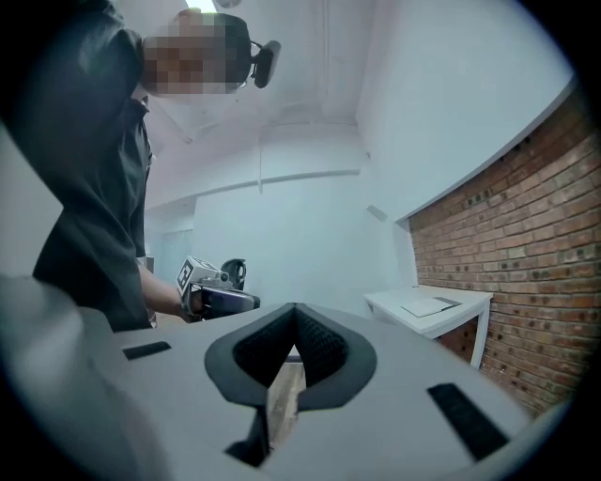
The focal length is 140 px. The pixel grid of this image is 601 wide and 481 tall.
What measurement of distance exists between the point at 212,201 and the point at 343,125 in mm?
2136

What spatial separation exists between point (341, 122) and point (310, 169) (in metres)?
1.019

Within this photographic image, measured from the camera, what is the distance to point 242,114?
5.435 feet

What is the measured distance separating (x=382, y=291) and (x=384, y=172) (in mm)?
1228

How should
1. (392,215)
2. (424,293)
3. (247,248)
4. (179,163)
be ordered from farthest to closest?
(179,163), (247,248), (392,215), (424,293)

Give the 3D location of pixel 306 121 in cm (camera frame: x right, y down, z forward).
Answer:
(10.3, -171.6, 173.6)

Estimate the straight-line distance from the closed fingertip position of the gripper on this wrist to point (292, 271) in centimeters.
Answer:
134.0

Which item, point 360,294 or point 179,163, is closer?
point 360,294

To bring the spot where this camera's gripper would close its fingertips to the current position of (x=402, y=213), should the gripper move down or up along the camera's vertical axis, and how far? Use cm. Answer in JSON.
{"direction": "up", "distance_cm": 27.5}

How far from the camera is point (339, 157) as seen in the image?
158.3 centimetres

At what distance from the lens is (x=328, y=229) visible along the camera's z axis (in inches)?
57.60

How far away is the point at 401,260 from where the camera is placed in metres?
1.201

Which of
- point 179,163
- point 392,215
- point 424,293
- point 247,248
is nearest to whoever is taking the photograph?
point 424,293

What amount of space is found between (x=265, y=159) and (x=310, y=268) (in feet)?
4.790

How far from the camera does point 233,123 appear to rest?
5.870ft

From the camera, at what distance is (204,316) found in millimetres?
223

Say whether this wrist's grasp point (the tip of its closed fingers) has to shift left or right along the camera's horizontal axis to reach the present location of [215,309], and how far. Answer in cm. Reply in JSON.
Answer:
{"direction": "left", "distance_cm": 14.3}

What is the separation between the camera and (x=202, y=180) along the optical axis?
1.705 meters

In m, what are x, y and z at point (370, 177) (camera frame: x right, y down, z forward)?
(0.826, -0.709, 1.471)

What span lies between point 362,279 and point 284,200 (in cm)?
119.5

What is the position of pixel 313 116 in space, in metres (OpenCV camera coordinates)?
(0.203, -1.833, 1.728)

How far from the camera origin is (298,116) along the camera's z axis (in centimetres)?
174.4

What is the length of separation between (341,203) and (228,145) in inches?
73.84

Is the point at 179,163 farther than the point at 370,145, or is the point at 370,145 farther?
the point at 179,163

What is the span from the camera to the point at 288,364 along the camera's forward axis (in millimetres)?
1192

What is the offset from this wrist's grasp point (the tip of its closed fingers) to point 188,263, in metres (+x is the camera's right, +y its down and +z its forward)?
(-0.229, 0.001, 0.145)
